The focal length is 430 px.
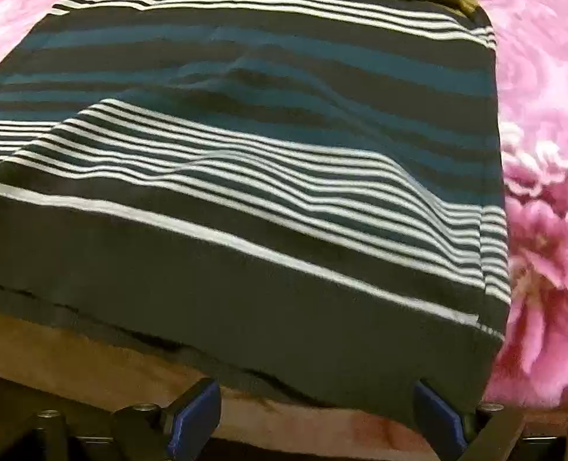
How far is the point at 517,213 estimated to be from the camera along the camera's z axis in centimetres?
22.9

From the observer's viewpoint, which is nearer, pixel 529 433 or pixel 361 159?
pixel 529 433

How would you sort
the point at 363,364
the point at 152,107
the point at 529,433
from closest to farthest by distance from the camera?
the point at 529,433 → the point at 363,364 → the point at 152,107

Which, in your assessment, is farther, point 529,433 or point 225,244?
point 225,244

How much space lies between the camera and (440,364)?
0.185 m

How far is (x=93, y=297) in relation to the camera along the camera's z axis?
218 millimetres

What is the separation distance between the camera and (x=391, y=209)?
225mm

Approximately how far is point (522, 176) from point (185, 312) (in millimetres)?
213

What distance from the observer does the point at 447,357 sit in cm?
18.6

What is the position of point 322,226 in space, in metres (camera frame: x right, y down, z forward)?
(0.020, -0.002, 0.221)

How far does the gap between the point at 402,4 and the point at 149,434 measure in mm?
389

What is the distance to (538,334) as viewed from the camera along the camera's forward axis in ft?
0.640

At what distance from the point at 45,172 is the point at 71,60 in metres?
0.147

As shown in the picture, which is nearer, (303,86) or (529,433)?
(529,433)

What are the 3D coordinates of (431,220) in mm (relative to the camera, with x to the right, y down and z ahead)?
(77, -6, 221)

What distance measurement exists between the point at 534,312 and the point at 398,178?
10.5 centimetres

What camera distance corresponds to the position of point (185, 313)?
21.0 centimetres

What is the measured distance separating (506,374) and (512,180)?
0.393ft

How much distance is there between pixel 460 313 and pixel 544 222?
89 millimetres

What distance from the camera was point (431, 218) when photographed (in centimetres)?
22.3

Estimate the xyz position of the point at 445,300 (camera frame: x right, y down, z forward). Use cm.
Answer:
(7.7, 3.3, 19.6)

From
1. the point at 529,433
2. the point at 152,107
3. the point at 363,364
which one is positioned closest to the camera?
the point at 529,433

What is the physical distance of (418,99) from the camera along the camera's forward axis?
27.8 cm
